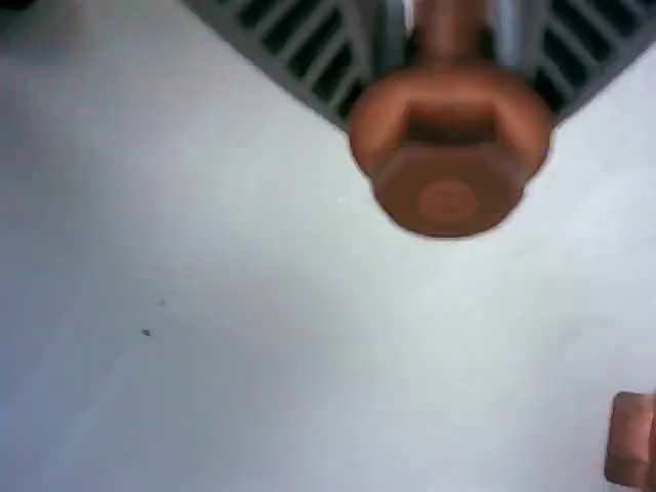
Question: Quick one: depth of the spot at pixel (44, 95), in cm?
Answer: approximately 17 cm

